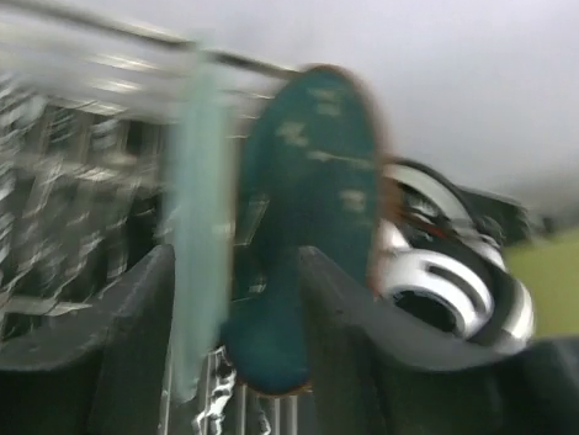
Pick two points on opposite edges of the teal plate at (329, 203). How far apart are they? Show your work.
Real span ≈ 19.8 cm
Edge pixels: (291, 392), (326, 65)
Apparent span = √((326 − 291)² + (392 − 65)²) = 329 px
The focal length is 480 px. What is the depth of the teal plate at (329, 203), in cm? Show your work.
Distance from the camera = focal length × real span / apparent span = 480 × 19.8 / 329 = 28.9 cm
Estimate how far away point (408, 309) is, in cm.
42.3
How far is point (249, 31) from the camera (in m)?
0.348
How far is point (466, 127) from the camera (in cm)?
44.7
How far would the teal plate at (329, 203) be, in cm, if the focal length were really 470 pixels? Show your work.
Distance from the camera = focal length × real span / apparent span = 470 × 19.8 / 329 = 28.3 cm
